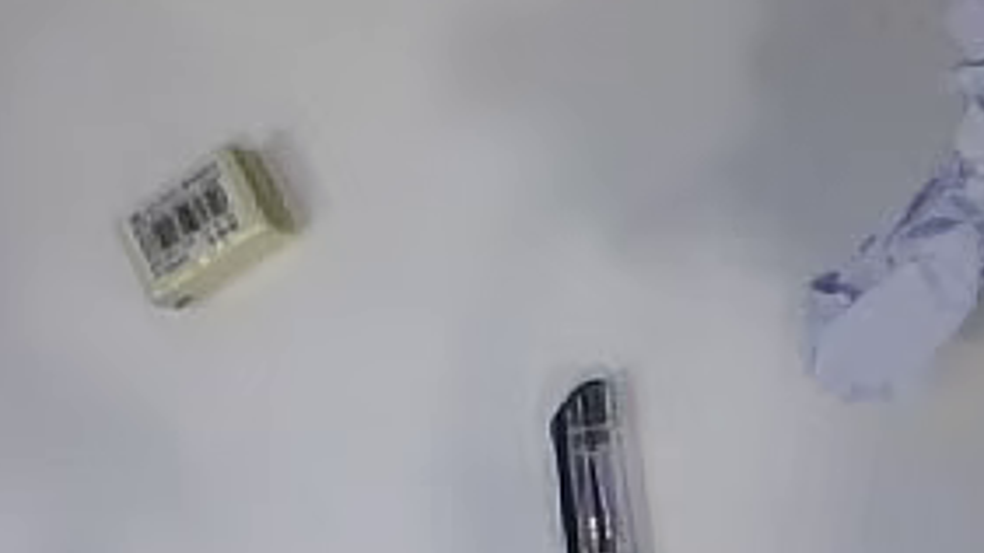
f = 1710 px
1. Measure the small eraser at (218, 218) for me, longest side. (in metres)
0.034 metres
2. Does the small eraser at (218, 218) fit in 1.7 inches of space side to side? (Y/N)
Y
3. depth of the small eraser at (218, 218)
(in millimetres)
361 millimetres
